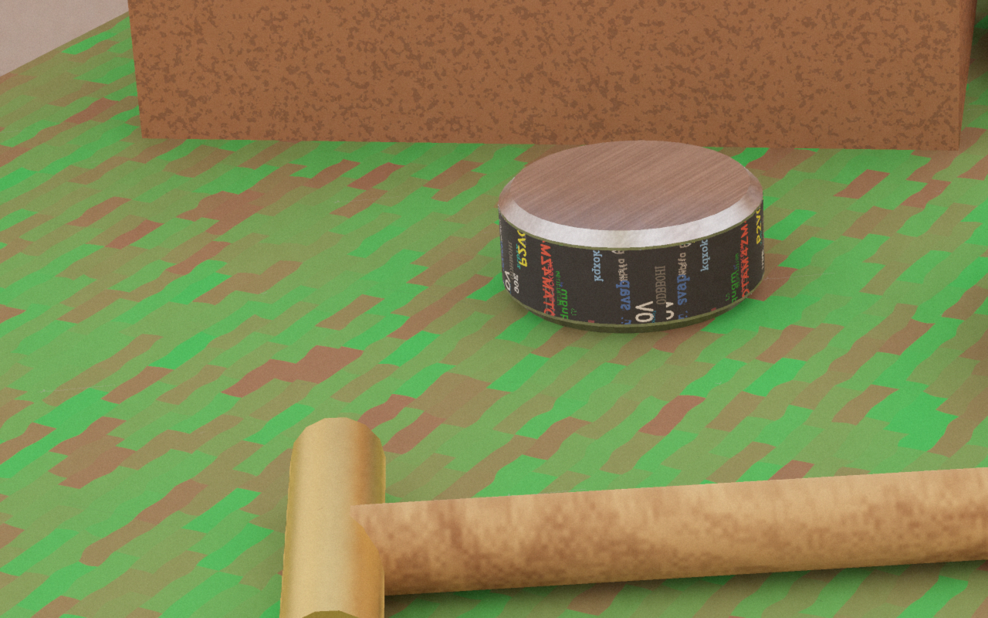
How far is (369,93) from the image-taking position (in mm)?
1160

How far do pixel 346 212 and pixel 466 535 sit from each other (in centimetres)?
28.5

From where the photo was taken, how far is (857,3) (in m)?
1.11

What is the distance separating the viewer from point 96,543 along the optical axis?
0.89 m

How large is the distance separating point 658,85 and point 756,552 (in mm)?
329

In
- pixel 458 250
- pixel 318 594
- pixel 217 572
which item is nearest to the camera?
pixel 318 594

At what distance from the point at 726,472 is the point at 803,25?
25.7 centimetres

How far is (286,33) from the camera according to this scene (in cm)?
115.6

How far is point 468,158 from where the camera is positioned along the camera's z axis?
114.7 centimetres

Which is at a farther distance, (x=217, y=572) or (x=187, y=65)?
(x=187, y=65)

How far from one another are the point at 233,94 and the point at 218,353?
18.9 cm

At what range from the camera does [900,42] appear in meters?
1.12

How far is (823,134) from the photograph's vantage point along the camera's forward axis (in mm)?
1135

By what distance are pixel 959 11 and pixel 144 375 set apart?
32.0 centimetres

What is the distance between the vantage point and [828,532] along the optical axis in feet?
2.76

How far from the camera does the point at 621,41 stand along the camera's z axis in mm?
1134

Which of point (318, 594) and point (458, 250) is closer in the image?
point (318, 594)

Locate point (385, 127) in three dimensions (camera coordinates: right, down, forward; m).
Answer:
(-0.040, -0.066, 1.164)

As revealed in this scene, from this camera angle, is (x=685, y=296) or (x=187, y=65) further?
(x=187, y=65)

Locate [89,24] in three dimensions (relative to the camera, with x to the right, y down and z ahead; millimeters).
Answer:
(-215, -151, 1696)

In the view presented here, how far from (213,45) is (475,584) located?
0.37 meters

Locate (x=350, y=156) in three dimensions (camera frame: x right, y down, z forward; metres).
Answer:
(-0.052, -0.055, 1.155)

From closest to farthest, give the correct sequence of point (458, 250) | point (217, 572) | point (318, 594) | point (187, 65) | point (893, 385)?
point (318, 594), point (217, 572), point (893, 385), point (458, 250), point (187, 65)
